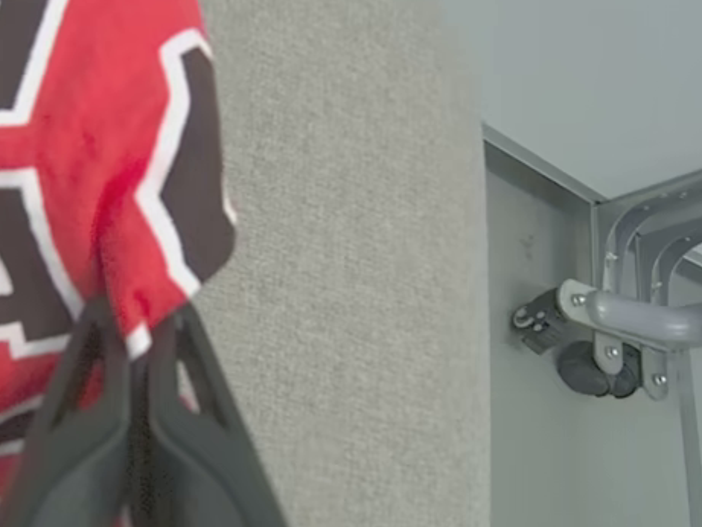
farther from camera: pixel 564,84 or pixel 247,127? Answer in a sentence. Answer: Pixel 564,84 is the more distant one.
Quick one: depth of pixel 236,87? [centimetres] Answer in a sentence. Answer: The camera is 26.4 centimetres from pixel 236,87.
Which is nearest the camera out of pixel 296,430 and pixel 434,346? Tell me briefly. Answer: Going with pixel 296,430.
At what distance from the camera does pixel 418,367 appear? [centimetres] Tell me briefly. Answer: 29.4 centimetres from the camera.
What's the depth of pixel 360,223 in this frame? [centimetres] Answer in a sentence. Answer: It's about 29.4 centimetres away.
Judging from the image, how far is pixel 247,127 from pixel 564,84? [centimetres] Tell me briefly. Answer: Just about 57.9 centimetres.
